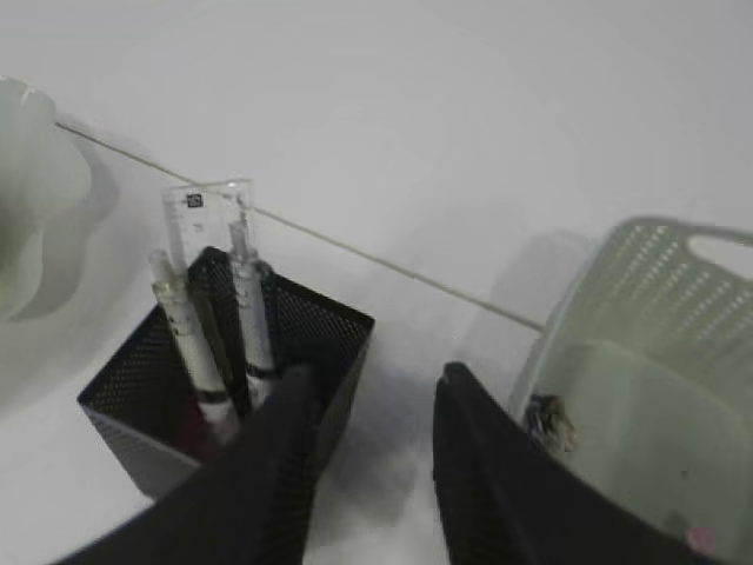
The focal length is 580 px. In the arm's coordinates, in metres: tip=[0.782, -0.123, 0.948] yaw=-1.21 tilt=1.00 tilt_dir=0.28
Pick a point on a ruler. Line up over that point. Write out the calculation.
Ruler: pixel (207, 215)
Going straight down, the gripper lands at: (318, 519)
Offset right in the picture ≈ -0.050 m
Offset up in the picture ≈ 0.082 m
Picture right, in the arm's axes = (cos(yaw), sin(yaw)) = (cos(-1.21), sin(-1.21)) = (0.353, -0.936)
Picture up, in the arm's axes = (-sin(yaw), cos(yaw)) = (0.936, 0.353)
Move = offset right × picture right + offset up × picture up = -0.050 × (0.353, -0.936) + 0.082 × (0.936, 0.353) = (0.059, 0.076) m
Target = tip + move = (0.782, -0.123) + (0.059, 0.076) = (0.841, -0.047) m
Distance to move = √(0.059² + 0.076²) = 0.096 m
Lined up before moving (within 0.02 m)? 0.096 ≥ 0.02, so no
